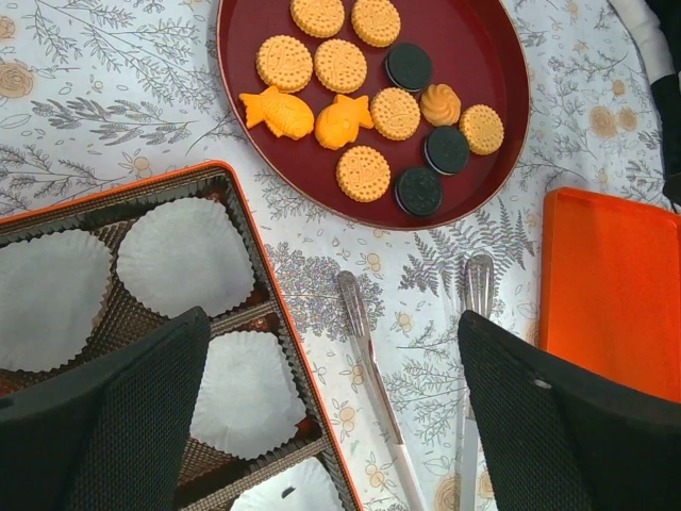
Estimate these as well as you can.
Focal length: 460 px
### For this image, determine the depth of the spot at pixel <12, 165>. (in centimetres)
32 centimeters

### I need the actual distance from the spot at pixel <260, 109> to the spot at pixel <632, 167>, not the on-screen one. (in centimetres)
43 centimeters

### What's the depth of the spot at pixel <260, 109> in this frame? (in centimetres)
37 centimeters

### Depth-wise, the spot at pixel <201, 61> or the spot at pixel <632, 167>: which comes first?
The spot at pixel <201, 61>

